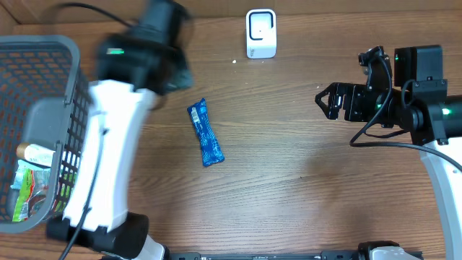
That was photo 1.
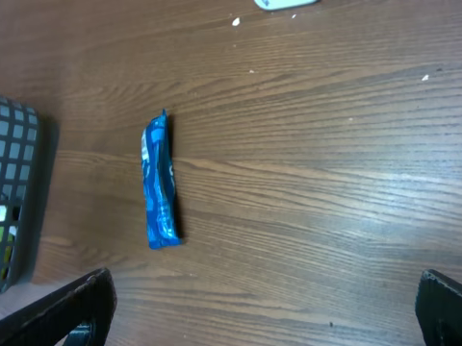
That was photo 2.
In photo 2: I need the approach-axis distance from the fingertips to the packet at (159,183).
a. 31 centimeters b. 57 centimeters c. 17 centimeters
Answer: a
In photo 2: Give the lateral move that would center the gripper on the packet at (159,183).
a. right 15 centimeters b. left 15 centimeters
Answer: b
